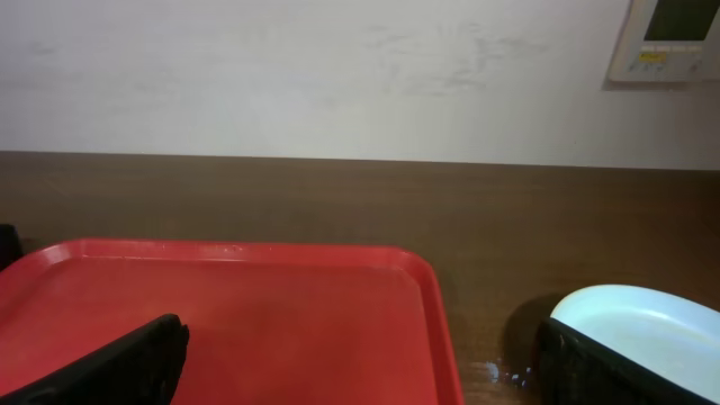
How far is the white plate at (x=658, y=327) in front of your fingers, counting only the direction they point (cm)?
15.3 cm.
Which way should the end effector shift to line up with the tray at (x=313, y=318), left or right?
Left.
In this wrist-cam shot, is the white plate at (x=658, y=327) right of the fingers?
Yes.
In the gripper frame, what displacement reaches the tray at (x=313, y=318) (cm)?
Left by 3.8 cm; down by 15.1 cm; forward by 17.1 cm.
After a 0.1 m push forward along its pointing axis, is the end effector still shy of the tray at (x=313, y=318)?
Yes.
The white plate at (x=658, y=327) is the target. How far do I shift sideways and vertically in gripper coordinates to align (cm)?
Right by 24.2 cm; down by 14.3 cm.
